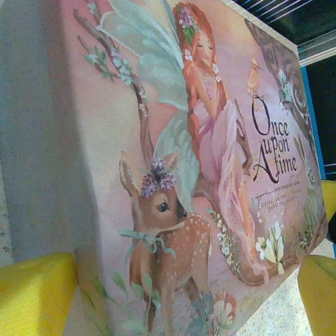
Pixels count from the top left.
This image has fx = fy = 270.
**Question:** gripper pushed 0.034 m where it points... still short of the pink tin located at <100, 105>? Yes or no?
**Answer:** no

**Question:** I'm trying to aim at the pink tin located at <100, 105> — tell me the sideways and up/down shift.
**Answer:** Before approaching the pink tin located at <100, 105>, the arm must first move 0.029 m left and 0.050 m up.

